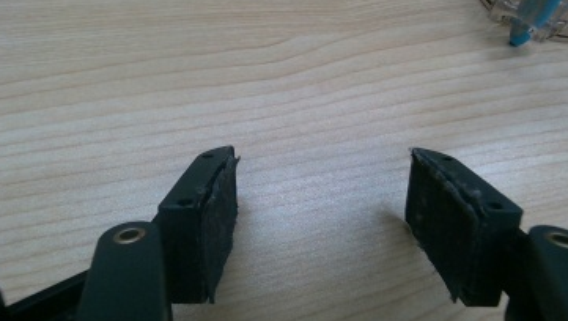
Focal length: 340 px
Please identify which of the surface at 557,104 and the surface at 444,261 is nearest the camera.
surface at 444,261
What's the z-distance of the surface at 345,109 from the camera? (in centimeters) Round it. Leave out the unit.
13
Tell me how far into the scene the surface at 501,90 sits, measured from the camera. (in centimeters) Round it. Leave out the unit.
14
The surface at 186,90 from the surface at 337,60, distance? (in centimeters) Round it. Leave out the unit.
6
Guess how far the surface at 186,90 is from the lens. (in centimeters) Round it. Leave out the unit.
13
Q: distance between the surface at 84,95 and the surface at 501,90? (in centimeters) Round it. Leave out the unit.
17
